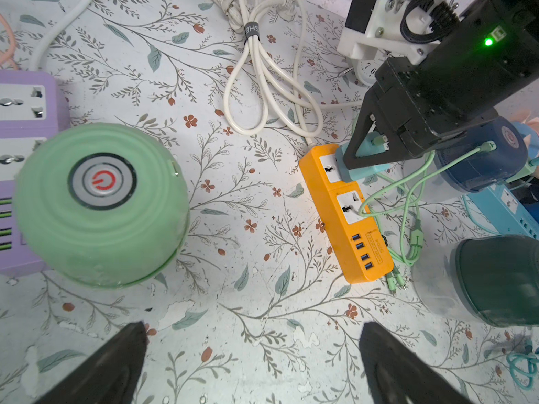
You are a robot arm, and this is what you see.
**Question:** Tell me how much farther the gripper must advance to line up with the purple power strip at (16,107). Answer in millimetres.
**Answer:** 137 mm.

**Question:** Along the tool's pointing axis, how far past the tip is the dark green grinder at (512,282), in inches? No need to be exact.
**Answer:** 4 in.

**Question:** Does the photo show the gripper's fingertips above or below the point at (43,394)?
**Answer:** Above.

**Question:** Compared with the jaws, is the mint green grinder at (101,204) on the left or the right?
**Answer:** Left.

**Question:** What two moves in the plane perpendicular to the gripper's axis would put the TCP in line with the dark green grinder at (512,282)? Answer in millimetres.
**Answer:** Right by 244 mm / down by 74 mm.

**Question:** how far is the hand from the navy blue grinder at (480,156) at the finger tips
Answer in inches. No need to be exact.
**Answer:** 13 in.

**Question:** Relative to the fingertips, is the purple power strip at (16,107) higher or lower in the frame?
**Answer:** Higher.

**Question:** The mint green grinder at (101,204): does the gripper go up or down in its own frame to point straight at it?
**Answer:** Up.

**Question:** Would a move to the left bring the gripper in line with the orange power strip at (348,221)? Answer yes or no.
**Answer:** No.

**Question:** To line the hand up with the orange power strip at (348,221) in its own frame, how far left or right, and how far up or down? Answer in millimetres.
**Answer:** Right by 101 mm / down by 46 mm.

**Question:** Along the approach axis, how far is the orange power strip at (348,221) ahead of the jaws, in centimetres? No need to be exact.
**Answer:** 16 cm.

